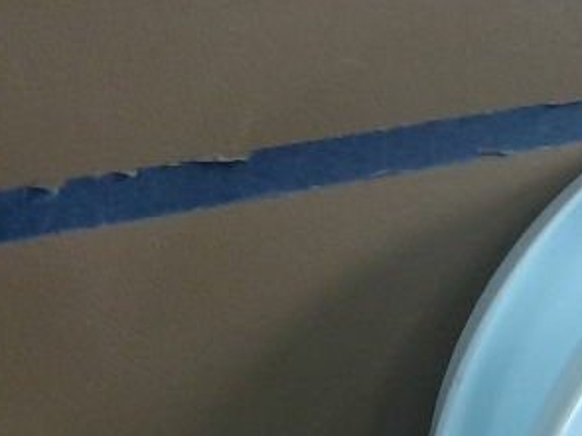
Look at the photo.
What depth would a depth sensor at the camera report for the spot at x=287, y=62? About 17.4cm
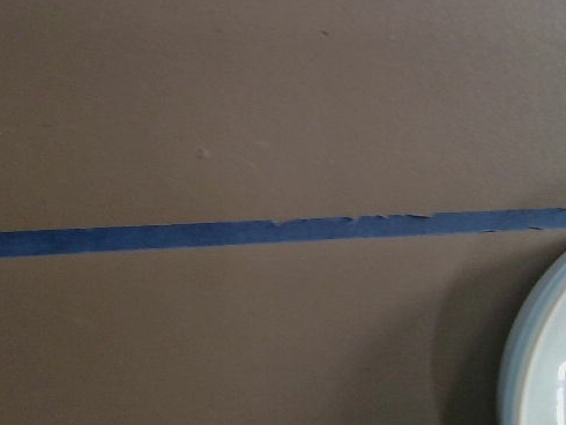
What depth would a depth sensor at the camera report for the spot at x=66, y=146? About 20.8cm
